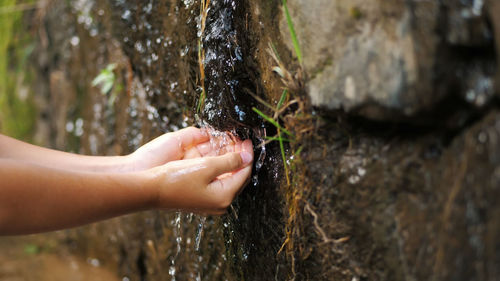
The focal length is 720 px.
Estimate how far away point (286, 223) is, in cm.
93.4
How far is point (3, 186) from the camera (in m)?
0.792
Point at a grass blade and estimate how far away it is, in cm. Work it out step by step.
Pixel: (272, 121)
Edge pixels: (252, 107), (293, 136)
Span in the image = sqrt((293 - 252)**2 + (136 - 107)**2) = 50 px
Actual span ~ 6.3 cm
Depth = focal length * actual span / span in the image = 720 * 6.3 / 50 = 90.7 cm
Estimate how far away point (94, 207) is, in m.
0.858
